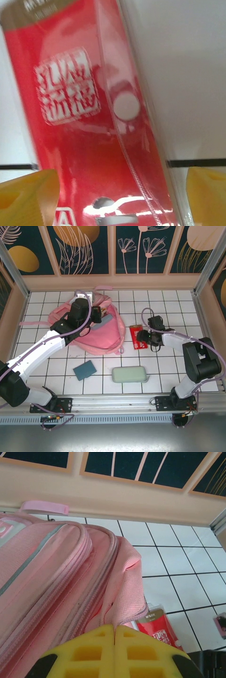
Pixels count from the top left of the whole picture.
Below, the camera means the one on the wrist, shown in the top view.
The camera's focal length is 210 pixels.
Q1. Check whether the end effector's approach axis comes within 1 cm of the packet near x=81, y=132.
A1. no

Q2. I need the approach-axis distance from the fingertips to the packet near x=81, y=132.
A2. 2.6 cm

